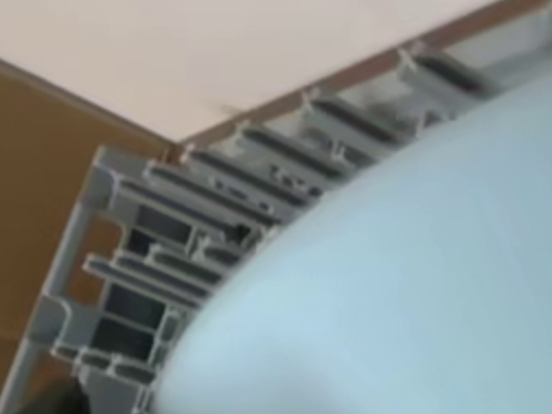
1. depth of pixel (445,299)
Answer in inches.
about 2.9 inches
2. Give the depth of pixel (507,231) relative to the camera. Answer in inches.
about 2.9 inches
3. Pixel (202,25) and pixel (104,60): which is further from the camera?
pixel (104,60)
4. depth from camera for pixel (152,3)
Answer in inches.
about 17.5 inches
